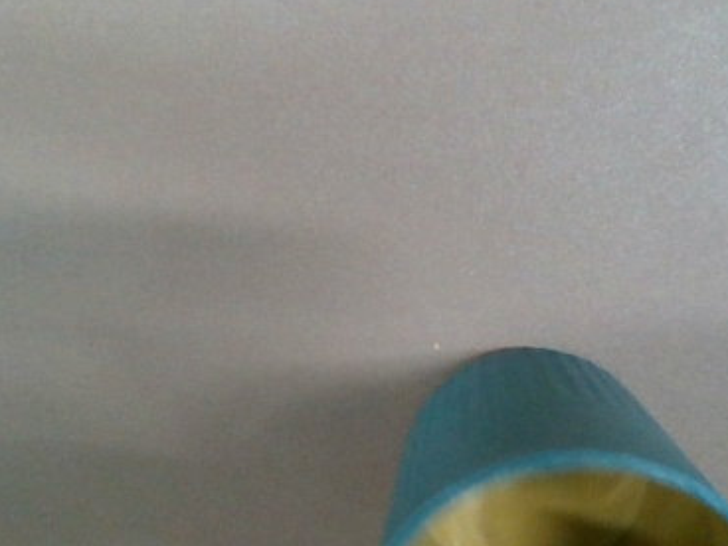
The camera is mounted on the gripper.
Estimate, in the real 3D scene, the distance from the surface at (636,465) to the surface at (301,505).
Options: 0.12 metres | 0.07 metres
0.12 metres
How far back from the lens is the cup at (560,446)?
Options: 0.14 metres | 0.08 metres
0.14 metres
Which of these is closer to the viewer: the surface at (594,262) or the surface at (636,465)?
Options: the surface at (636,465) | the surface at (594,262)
the surface at (636,465)
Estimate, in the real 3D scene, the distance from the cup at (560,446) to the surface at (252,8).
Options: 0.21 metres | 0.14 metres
0.14 metres
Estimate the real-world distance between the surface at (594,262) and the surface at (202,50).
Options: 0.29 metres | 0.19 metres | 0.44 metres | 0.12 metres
0.12 metres
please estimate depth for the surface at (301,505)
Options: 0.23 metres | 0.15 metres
0.23 metres
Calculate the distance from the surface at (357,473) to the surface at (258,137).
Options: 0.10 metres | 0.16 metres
0.10 metres
